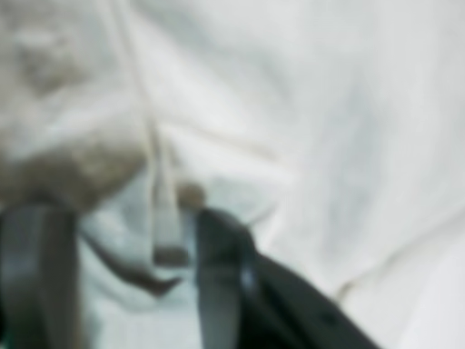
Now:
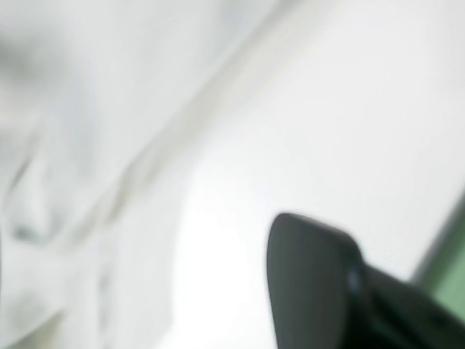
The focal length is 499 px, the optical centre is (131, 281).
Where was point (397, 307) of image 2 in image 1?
on the gripper
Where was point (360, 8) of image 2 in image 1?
out of view
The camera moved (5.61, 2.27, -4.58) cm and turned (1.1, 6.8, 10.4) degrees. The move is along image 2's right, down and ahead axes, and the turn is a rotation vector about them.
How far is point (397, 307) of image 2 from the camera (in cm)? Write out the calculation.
Same point in image 1: it moves with the camera, so can't triangulate
Depth ≈ 7.1 cm
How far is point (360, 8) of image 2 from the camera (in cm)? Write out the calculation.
Same point in image 1: out of view, so can't triangulate
Depth ≈ 18.6 cm
